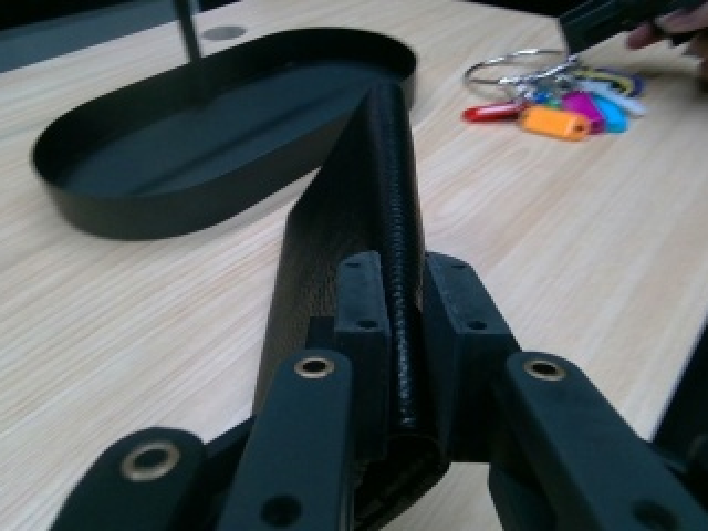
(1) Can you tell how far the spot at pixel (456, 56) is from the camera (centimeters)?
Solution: 46 cm
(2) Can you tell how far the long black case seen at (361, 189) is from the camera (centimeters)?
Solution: 17 cm
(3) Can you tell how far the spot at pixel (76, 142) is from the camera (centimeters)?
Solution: 33 cm
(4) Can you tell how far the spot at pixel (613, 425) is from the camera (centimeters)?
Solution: 6 cm
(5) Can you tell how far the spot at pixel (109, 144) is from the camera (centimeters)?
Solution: 35 cm
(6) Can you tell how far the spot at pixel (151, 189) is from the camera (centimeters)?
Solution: 31 cm
